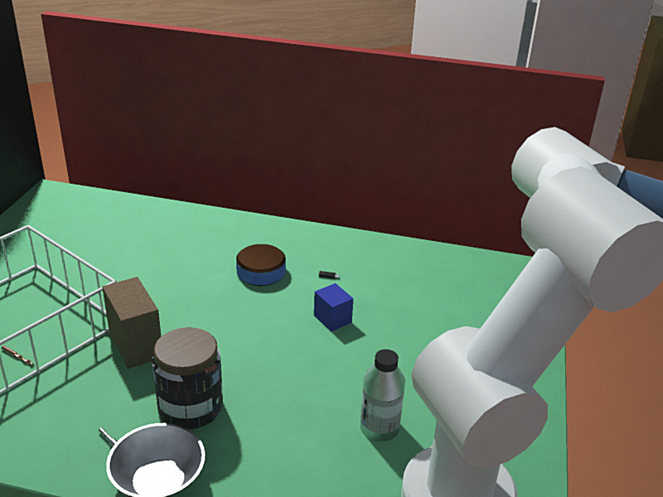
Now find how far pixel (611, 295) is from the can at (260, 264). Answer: Roughly 26.7in
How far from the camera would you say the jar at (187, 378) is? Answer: Roughly 39.6in
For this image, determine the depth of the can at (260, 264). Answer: Roughly 52.2in
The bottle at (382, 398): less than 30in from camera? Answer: No
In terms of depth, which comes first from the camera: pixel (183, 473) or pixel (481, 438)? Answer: Pixel (481, 438)
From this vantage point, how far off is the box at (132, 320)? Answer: Roughly 43.7in
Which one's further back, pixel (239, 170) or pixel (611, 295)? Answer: Pixel (239, 170)
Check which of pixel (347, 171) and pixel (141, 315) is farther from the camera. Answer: Pixel (347, 171)
